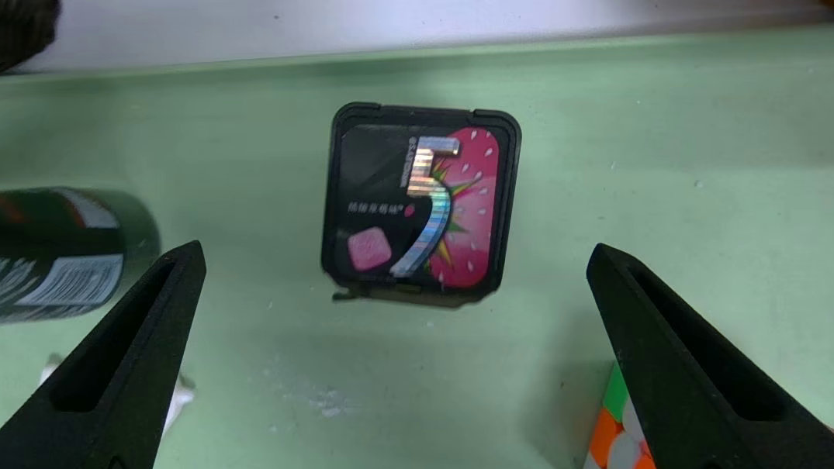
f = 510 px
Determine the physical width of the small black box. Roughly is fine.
4 cm.
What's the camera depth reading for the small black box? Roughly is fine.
11 cm.
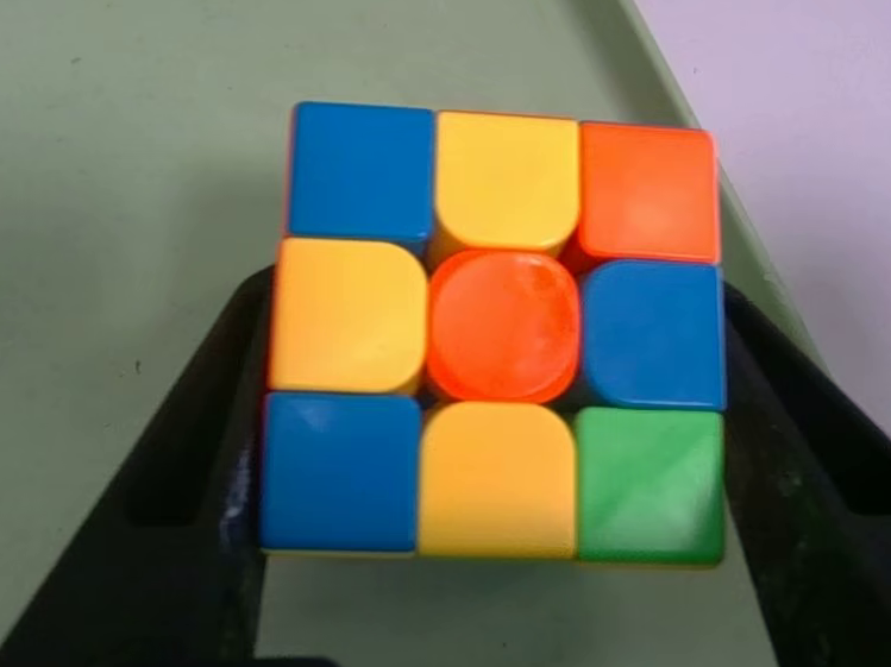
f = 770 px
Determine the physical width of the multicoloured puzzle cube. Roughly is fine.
6 cm.
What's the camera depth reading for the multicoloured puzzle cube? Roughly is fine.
10 cm.
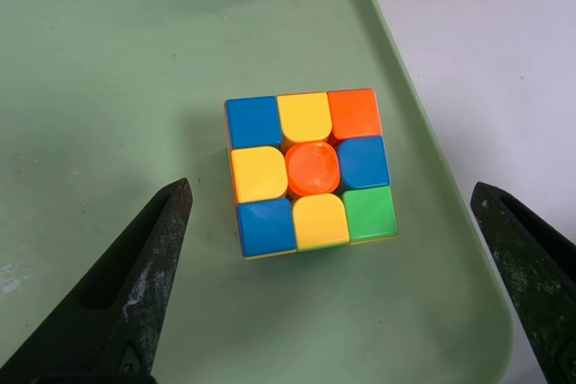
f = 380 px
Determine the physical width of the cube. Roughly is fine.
6 cm.
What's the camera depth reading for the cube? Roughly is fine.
13 cm.
